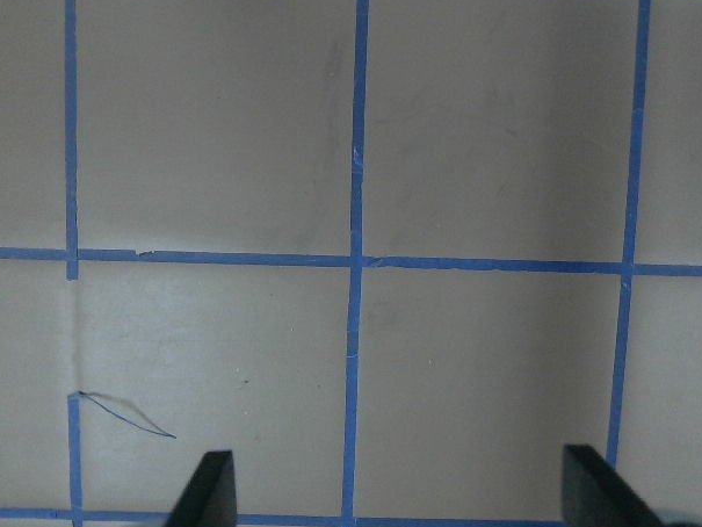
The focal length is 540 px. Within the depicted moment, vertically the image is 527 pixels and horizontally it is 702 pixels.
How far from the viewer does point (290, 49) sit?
0.456 metres

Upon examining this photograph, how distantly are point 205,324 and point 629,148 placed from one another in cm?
40.0

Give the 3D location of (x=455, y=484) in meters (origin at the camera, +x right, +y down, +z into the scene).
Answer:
(0.096, 0.203, 0.494)

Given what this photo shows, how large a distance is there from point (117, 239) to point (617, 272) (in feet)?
1.441

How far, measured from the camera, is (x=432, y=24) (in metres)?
0.454

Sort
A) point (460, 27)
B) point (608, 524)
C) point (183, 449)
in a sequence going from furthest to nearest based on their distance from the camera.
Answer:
point (183, 449) > point (460, 27) > point (608, 524)

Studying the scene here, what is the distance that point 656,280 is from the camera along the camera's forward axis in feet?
1.563

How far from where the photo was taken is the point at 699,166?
46.7cm

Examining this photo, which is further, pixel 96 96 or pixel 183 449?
pixel 183 449

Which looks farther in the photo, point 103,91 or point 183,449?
point 183,449

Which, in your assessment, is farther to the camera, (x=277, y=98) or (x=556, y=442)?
(x=556, y=442)

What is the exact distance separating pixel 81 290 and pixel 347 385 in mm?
248

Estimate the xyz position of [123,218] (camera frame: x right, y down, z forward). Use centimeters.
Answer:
(-19.7, -3.9, 46.9)

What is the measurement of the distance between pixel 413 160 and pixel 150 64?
0.237 m

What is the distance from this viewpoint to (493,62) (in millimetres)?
457

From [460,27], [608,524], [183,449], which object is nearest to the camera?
[608,524]

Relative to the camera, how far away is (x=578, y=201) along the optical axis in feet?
1.540

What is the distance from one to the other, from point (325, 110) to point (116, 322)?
0.852 feet

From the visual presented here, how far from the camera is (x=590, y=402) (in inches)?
19.17

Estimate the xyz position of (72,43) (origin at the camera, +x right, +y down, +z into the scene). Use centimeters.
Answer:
(-23.4, -18.5, 45.4)

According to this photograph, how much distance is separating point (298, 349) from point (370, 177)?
16.5cm

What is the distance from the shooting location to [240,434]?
0.488 meters

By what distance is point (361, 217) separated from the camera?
1.542 ft
